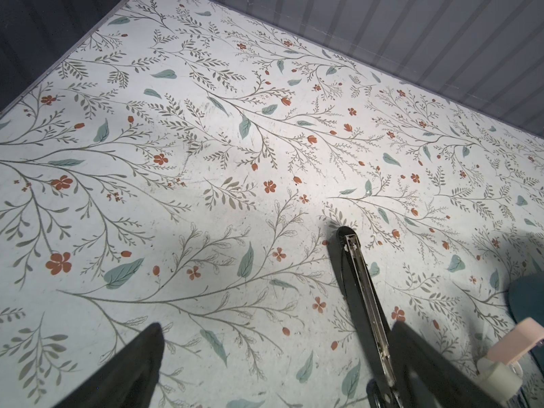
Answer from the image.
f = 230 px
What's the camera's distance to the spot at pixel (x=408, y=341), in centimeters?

around 8.0 cm

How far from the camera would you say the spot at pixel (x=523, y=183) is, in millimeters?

around 415 mm

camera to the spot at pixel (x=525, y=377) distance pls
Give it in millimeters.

around 253 mm

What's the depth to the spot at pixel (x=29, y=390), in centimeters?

around 16.3 cm

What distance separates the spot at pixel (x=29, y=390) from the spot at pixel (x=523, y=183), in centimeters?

around 70.2 cm

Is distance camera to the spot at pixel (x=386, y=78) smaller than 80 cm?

yes

